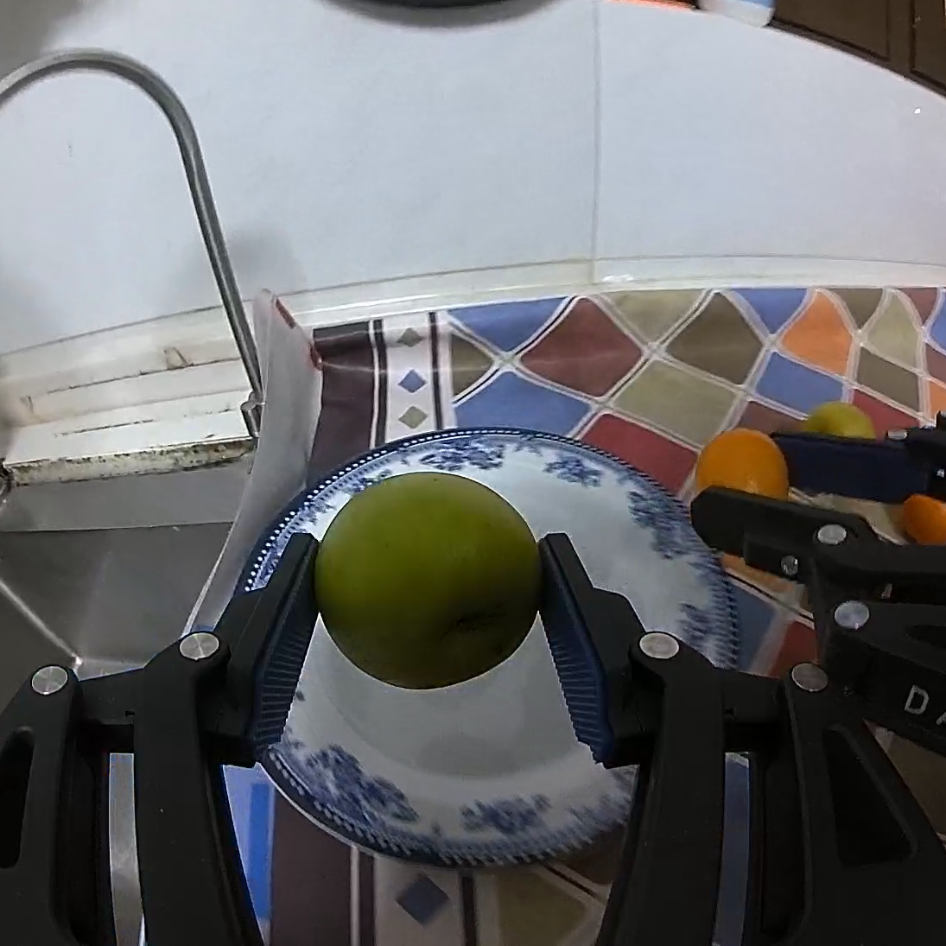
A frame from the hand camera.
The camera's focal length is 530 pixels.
Question: Across, is the green apple @ <426, 569> bigger than 3.5 cm?
Answer: yes

Question: Which would the camera see as farther away: the green apple @ <426, 569> or the blue-rimmed white plate @ <474, 772>?
Answer: blue-rimmed white plate

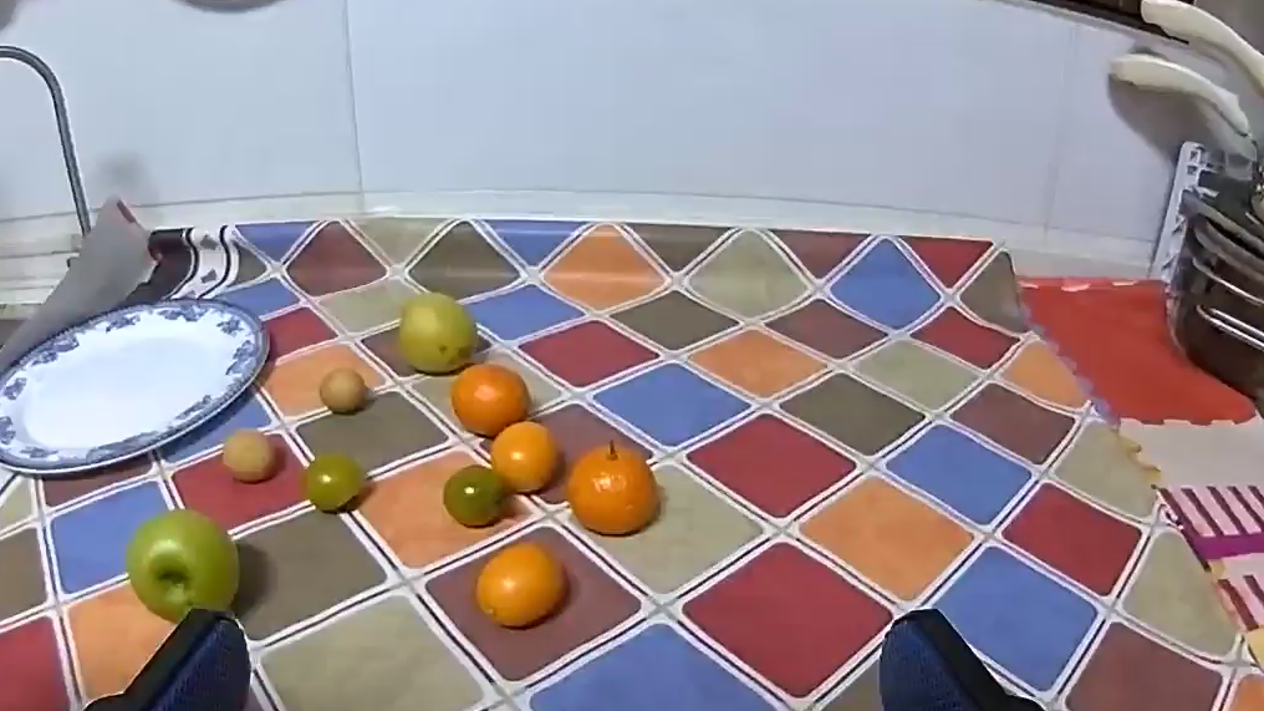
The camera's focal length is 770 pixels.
Question: Across, is the yellow-green round fruit @ <439, 334> bigger than 2 cm?
Answer: yes

Question: Which would the camera see as farther away: the green apple @ <183, 564> or the yellow-green round fruit @ <439, 334>?
Answer: yellow-green round fruit

